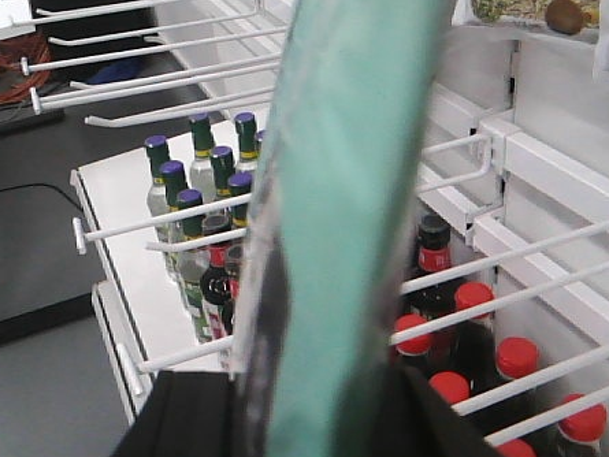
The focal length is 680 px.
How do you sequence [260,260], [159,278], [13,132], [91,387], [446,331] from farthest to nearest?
[13,132] → [91,387] → [159,278] → [446,331] → [260,260]

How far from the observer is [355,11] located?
7.1 centimetres

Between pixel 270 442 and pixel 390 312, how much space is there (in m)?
0.02

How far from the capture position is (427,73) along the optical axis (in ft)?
0.22

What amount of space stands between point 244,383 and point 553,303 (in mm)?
509

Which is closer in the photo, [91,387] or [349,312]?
[349,312]

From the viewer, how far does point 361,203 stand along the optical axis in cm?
6.6

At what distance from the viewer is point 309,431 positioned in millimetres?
72

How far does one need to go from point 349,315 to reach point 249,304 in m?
0.03

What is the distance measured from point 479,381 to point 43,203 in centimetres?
184.2

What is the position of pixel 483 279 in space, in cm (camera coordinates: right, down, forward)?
(18.1, 5.2, 69.0)

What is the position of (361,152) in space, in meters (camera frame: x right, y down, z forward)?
(0.006, -0.008, 0.067)

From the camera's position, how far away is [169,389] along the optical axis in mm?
103

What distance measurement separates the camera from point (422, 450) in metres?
0.09

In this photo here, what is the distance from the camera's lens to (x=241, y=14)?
1.02 m

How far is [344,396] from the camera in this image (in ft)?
0.23

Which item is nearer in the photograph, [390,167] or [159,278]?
[390,167]

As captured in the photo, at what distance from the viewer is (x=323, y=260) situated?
6.9 cm

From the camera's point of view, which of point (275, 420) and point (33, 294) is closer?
point (275, 420)

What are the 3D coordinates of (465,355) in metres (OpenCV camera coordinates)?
(0.148, 0.116, 0.626)

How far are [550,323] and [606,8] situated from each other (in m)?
0.33

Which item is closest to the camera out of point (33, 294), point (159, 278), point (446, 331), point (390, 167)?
point (390, 167)

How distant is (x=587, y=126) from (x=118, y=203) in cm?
91.4
